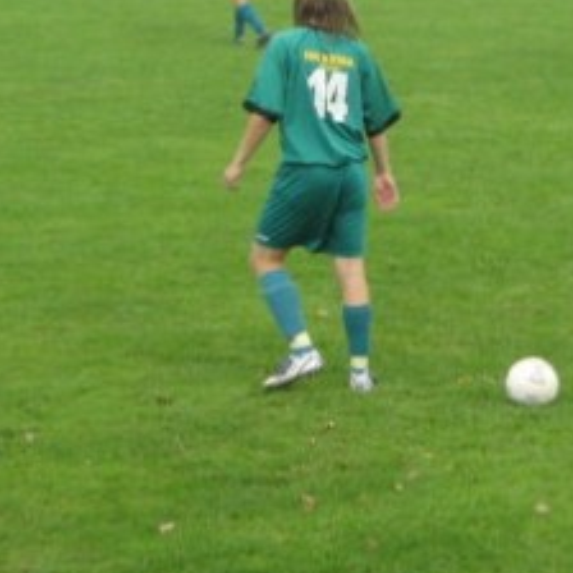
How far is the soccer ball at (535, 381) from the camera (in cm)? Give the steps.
Edge pixels: (503, 381), (560, 381)
True size ~ 24.1 cm
Apparent size = 560 - 503 = 57 px
Focal length ~ 2290 px
Distance = focal length * true size / apparent size = 2290 * 24.1 / 57 = 968.2 cm
